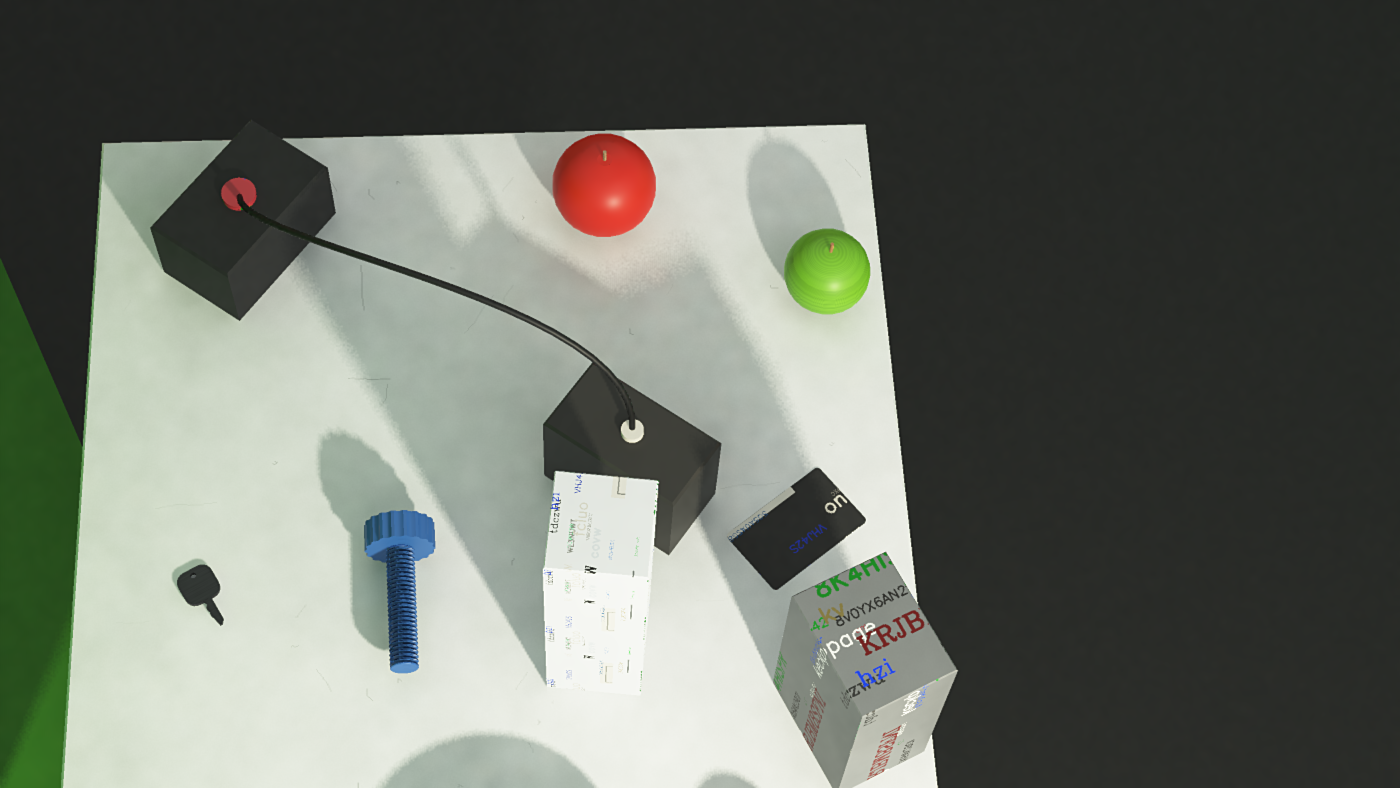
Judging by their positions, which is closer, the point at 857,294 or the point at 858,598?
the point at 858,598

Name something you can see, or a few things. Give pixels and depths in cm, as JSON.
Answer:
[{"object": "card", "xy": [796, 528], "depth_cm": 164.8}, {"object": "key", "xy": [201, 589], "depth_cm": 160.4}]

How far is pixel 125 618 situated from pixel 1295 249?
1.484 m

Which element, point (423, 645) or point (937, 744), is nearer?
point (423, 645)

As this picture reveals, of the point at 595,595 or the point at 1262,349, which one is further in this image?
the point at 1262,349

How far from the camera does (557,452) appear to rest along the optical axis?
5.274ft

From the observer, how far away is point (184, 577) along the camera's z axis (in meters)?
1.607

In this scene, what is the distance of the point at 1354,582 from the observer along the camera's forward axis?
242.0cm

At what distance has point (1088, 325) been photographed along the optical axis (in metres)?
2.542

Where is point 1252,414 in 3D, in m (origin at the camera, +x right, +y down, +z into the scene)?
(0.588, 0.022, 2.503)

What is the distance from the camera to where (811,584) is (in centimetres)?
163.0

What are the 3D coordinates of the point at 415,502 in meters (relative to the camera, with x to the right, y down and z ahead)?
(-0.199, 0.076, 1.644)

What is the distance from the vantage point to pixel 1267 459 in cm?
247.9

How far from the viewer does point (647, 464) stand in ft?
5.156

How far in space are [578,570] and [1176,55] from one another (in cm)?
153.0

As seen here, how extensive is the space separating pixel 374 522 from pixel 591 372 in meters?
0.179

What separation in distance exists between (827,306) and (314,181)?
0.379 m

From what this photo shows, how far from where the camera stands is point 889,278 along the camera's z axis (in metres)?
2.557
